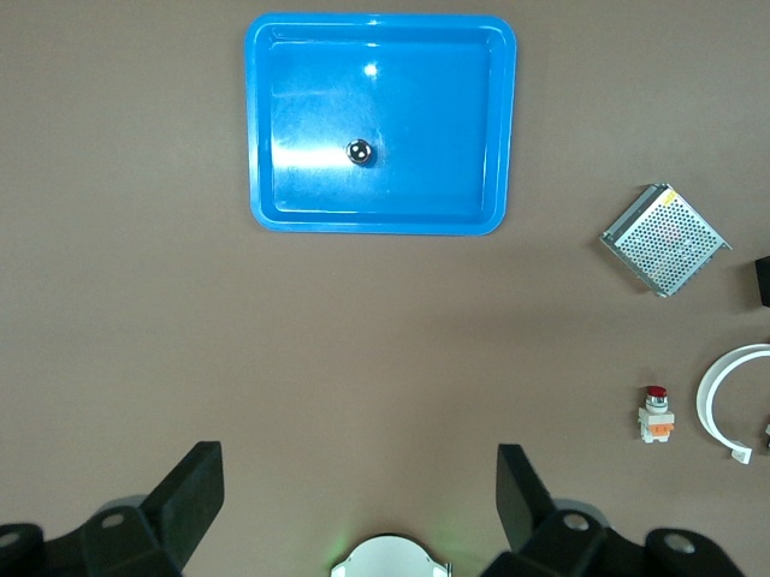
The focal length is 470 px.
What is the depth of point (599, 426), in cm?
70.4
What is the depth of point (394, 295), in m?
0.662
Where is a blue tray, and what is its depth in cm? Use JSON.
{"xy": [380, 113], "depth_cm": 60.9}
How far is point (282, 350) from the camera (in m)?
0.682
